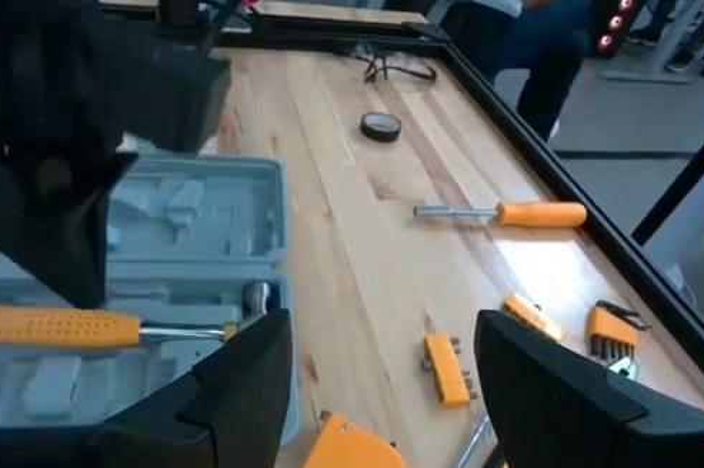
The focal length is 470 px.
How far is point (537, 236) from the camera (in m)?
0.43
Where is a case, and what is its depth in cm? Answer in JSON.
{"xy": [199, 233], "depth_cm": 35.3}
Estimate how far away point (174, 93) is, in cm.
17.2
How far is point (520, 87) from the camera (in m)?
1.75
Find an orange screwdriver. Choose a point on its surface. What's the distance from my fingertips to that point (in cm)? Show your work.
Where the fingertips would meet: pixel (398, 332), depth ≈ 10.9 cm
Orange screwdriver: pixel (537, 214), depth ≈ 43.1 cm
Ahead = object depth − fingertip depth = 43.1 − 10.9 = 32.2 cm
Right of the fingertips ≈ 16.1 cm
Down from the fingertips ≈ -5.5 cm
Straight-line distance = √(ahead² + right² + down²) = √(32.2² + 16.1² + (-5.5)²) = 36.4 cm
